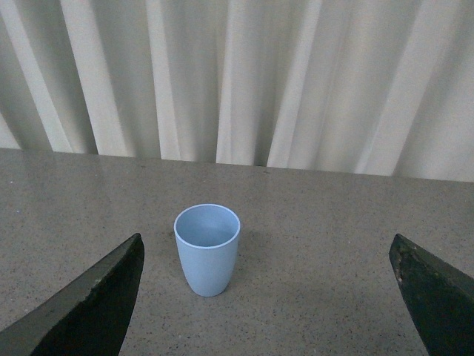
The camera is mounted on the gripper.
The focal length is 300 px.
the blue cup grasp width: 6.8 cm.
the blue cup size along longest axis: 11.7 cm.
